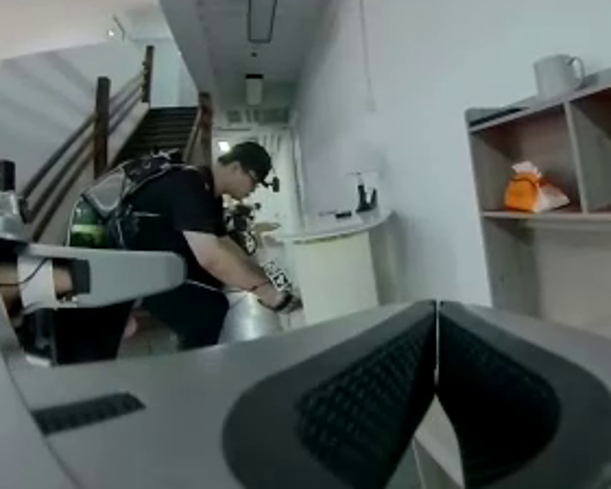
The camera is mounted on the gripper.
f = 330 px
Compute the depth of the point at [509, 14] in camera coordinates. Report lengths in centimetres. Roughly 57.1 centimetres from the viewpoint.
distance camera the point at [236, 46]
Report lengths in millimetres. Around 3321 millimetres.
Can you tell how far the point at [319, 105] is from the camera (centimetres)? Maybe 297.5 centimetres.
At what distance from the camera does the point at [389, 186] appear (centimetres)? Maybe 163.3 centimetres.
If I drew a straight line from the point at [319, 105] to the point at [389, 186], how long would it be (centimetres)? It's about 169.7 centimetres.
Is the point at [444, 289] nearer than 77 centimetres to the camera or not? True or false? False.
